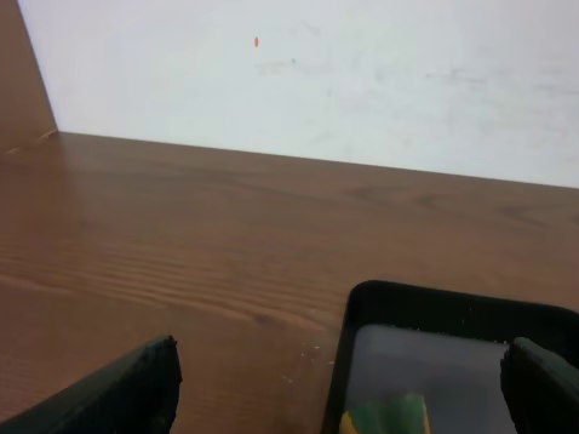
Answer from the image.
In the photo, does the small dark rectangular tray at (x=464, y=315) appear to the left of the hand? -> no
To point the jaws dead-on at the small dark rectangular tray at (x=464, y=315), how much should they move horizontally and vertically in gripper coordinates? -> You'd move 98 millimetres to the right and 134 millimetres down.
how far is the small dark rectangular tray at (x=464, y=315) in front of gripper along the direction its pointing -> Roughly 176 millimetres ahead of the tips.
